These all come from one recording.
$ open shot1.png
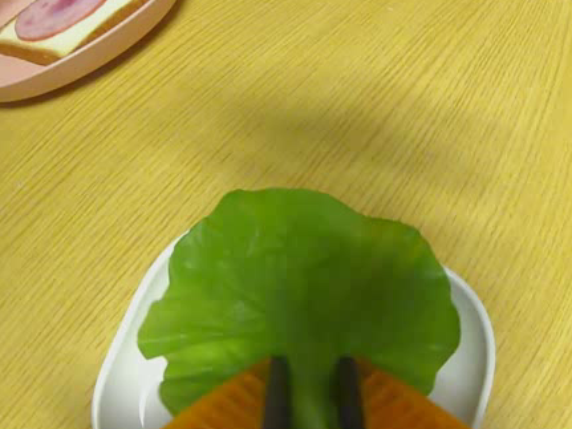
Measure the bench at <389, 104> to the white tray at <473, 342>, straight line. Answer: 14.6 cm
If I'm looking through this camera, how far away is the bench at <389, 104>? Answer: 22.4 cm
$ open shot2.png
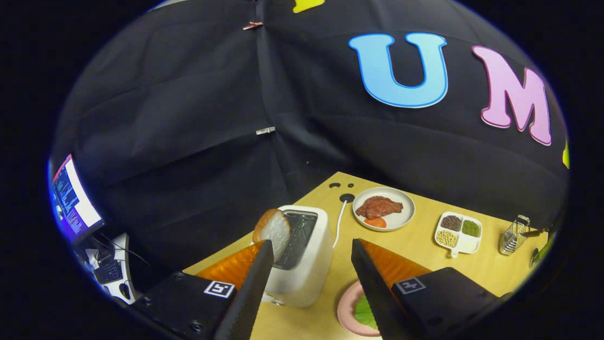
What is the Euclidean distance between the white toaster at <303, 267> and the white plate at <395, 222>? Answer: 34.7 cm
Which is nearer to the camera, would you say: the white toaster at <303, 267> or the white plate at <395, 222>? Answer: The white toaster
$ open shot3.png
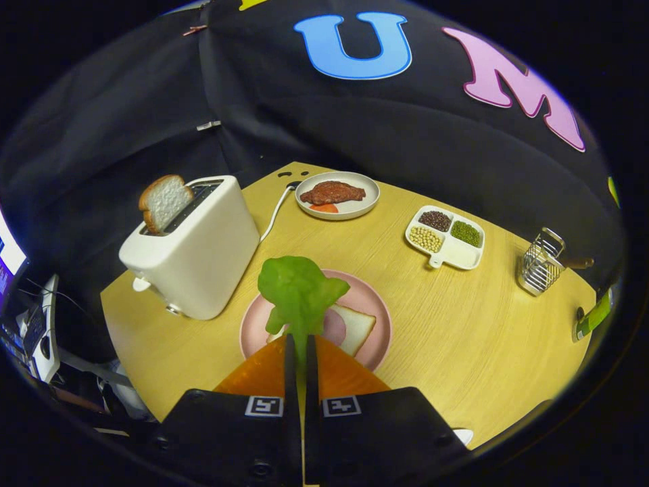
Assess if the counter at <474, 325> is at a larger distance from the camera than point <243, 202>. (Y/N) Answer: N
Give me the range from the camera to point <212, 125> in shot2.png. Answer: 67.9 cm
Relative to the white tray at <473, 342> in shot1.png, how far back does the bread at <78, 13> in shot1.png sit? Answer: 9.4 cm
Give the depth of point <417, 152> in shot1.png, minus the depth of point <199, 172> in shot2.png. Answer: -48.3 cm
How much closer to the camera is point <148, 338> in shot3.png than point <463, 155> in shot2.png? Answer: 10.5 cm
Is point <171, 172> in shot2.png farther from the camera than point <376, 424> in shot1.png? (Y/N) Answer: Y
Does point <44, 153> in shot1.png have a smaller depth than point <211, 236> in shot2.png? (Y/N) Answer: Y
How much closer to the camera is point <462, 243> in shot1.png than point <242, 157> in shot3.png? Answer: 66.7 cm
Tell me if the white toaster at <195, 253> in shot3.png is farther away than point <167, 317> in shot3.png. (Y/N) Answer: N
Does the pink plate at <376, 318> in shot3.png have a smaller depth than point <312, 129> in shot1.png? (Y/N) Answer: N
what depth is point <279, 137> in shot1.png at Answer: 22.1 cm
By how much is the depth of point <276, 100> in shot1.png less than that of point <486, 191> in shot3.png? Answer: 18.9 cm
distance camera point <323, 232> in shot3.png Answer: 44.6 cm
